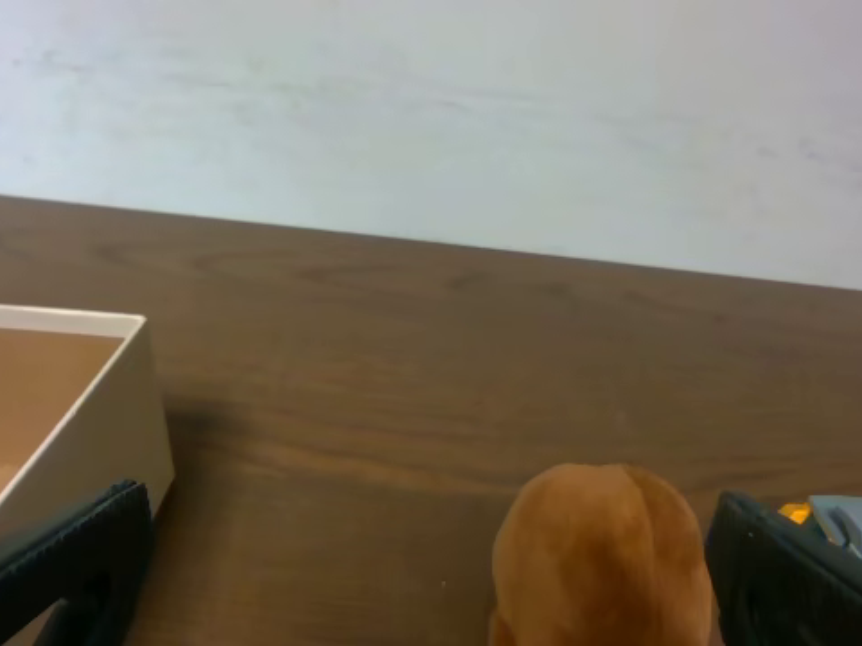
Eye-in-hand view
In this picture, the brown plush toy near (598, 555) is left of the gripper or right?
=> That's right.
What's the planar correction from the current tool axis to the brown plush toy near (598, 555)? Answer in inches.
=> You'd move 2.4 inches right and 3.3 inches down.
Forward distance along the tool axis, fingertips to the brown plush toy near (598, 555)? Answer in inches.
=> Around 3.0 inches forward.
